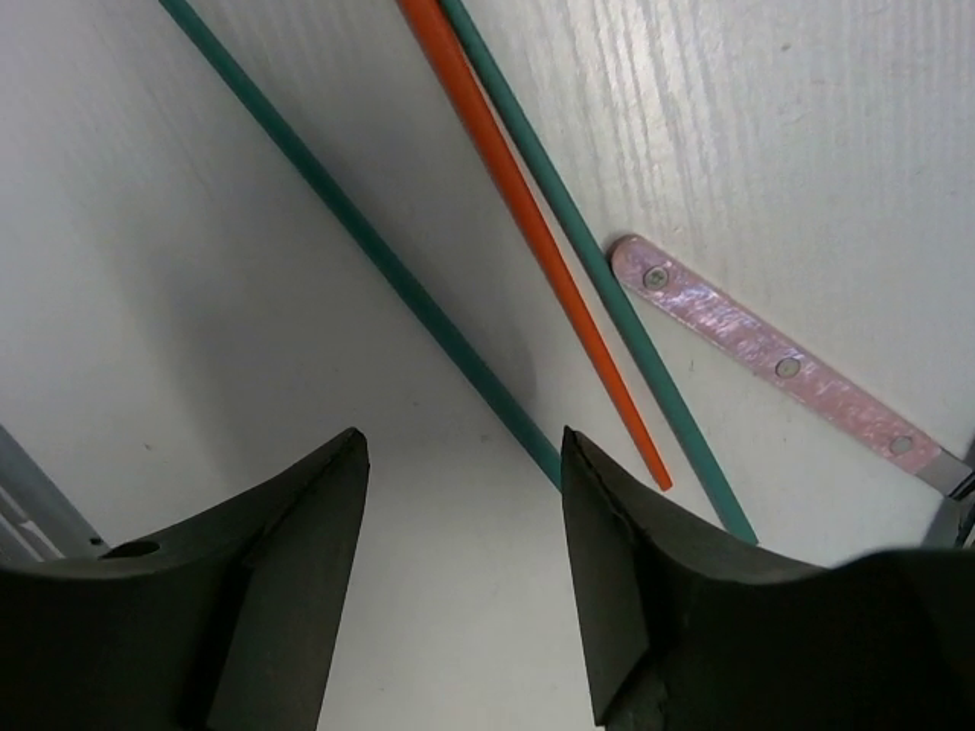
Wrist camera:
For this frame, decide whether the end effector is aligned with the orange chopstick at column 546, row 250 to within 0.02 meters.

no

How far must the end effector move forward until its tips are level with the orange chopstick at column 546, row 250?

3.8 centimeters.

